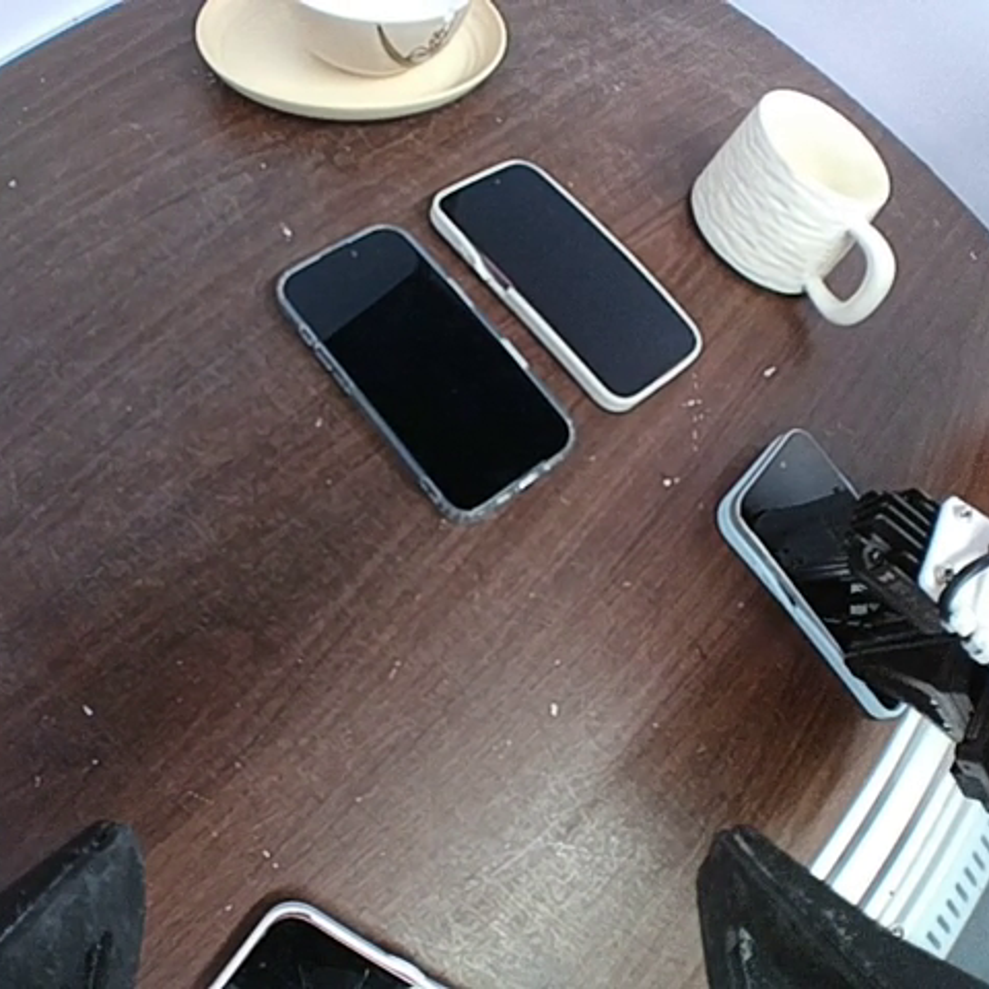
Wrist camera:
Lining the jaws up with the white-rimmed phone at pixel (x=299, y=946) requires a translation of 4.7 centimetres to the left and 16.2 centimetres down.
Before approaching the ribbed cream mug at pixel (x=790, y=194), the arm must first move 19.3 centimetres to the right and 11.6 centimetres up.
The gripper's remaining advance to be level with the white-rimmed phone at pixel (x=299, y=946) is 7.9 centimetres.
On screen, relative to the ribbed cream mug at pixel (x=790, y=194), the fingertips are lower.
